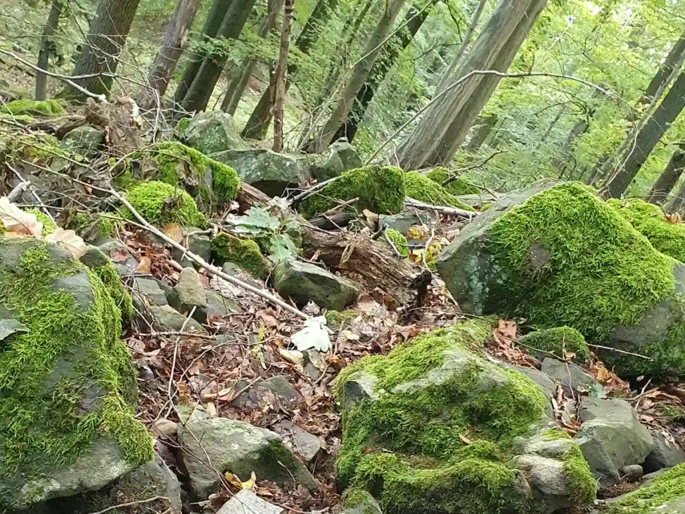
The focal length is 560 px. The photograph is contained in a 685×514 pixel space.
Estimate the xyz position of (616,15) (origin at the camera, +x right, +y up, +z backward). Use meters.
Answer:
(8.13, 7.16, -16.61)

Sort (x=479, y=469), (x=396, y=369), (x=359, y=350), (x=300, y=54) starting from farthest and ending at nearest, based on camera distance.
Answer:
(x=300, y=54) → (x=359, y=350) → (x=396, y=369) → (x=479, y=469)

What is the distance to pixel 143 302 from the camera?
3.54 metres

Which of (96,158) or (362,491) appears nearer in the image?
(362,491)

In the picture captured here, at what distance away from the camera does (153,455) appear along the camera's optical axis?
2.20 meters

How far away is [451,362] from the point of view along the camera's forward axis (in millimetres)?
3002

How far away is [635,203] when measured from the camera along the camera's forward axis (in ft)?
19.8

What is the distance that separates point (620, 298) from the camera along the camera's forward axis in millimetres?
4145

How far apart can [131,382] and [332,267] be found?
290cm

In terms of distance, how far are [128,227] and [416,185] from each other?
3.72 m

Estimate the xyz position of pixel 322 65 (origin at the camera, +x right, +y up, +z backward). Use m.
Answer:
(-0.41, 3.99, -11.67)

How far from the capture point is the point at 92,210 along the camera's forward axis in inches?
176

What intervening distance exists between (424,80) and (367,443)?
47.0 feet

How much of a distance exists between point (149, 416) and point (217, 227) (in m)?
2.67

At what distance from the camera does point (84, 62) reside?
893cm

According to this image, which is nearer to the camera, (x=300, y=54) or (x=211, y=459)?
(x=211, y=459)

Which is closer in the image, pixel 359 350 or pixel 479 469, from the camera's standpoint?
pixel 479 469

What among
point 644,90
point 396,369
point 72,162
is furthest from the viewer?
point 644,90

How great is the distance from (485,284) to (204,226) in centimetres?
255

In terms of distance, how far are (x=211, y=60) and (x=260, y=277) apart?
26.7ft

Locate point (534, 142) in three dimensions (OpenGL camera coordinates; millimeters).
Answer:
(6599, 3934, -19266)

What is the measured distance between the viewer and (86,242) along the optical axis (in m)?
4.08

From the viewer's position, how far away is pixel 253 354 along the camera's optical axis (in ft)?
12.2
